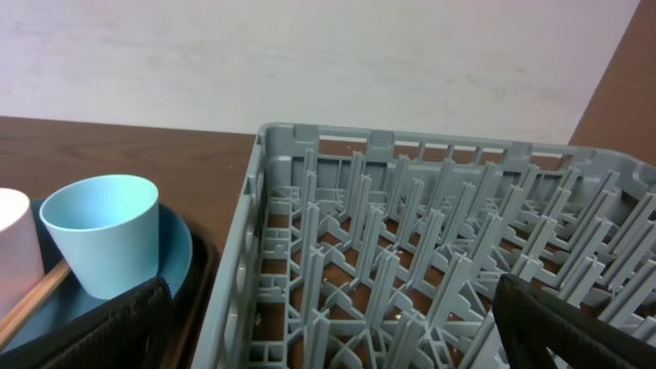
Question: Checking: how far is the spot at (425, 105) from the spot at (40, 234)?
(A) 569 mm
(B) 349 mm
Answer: A

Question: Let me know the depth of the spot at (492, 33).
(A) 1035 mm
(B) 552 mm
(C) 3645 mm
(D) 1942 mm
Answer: B

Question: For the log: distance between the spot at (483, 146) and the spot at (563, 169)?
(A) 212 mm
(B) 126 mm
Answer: B

